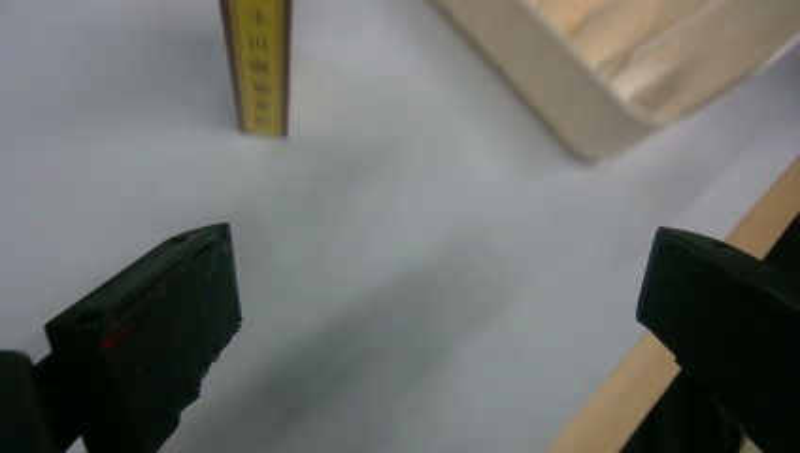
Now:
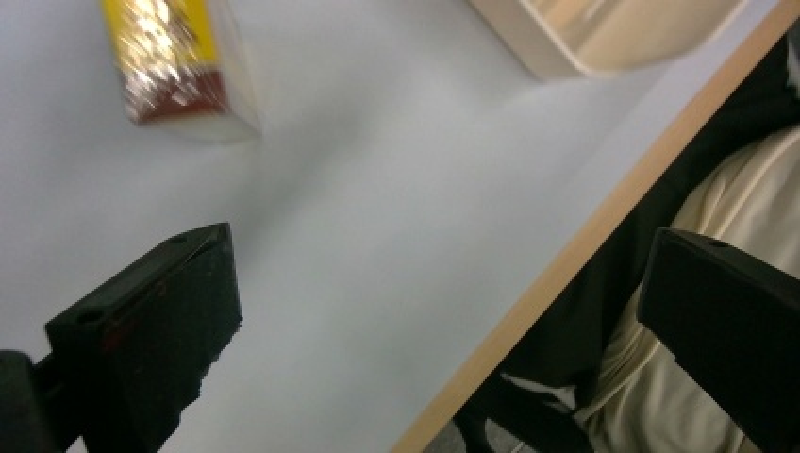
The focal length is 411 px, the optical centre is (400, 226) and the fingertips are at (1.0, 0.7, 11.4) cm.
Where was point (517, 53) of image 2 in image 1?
[557, 128]
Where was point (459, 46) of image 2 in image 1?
[498, 119]
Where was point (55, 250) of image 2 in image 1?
out of view
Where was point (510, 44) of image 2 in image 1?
[549, 122]
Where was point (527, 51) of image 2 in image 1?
[568, 123]
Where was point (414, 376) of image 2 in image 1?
out of view
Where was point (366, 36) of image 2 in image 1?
[412, 90]
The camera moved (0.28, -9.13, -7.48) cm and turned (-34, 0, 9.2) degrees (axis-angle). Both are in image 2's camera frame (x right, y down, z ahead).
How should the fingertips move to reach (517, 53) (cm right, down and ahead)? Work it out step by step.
Match in image 1: (557, 128)
Lens distortion: small
Without the rotation = (557, 128) rotated by (34, 0, -9.2) degrees = (579, -264)
Shift in y = -264 - 53 = -317 px
Pixels from centre = -264 - 226 = -490 px
Depth = (focal length * move down - pixels from centre * move ahead) / shift = (411 * (-9.13) - (-490) * (-7.48)) / (-317) = (-3752.43 - 3665.2) / (-317) = -7417.63 / (-317) = 23.4 cm
Right of the camera = (x - centre x) * depth / focal length = (517 - 400) * 23.4 / 411 = 6.7 cm
Down from the camera = (y - centre y) * depth / focal length = (53 - 226) * 23.4 / 411 = -9.8 cm
From the fingertips = (right, down, depth) - fingertips = (6.7, -9.8, 23.4) - (1.0, 0.7, 11.4) = (5.7, -10.5, 12.0) cm
Would the fingertips close on that exact spot? no
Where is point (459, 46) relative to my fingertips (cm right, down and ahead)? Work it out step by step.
Match in image 1: (498, 119)
Lens distortion: small
Without the rotation = (498, 119) rotated by (34, 0, -9.2) degrees = (492, -265)
Shift in y = -265 - 46 = -311 px
Pixels from centre = -265 - 226 = -491 px
Depth = (focal length * move down - pixels from centre * move ahead) / shift = (411 * (-9.13) - (-491) * (-7.48)) / (-311) = (-3752.43 - 3672.68) / (-311) = -7425.11 / (-311) = 23.9 cm
Right of the camera = (x - centre x) * depth / focal length = (459 - 400) * 23.9 / 411 = 3.4 cm
Down from the camera = (y - centre y) * depth / focal length = (46 - 226) * 23.9 / 411 = -10.5 cm
From the fingertips = (right, down, depth) - fingertips = (3.4, -10.5, 23.9) - (1.0, 0.7, 11.4) = (2.4, -11.2, 12.5) cm
Would the fingertips close on that exact spot? no
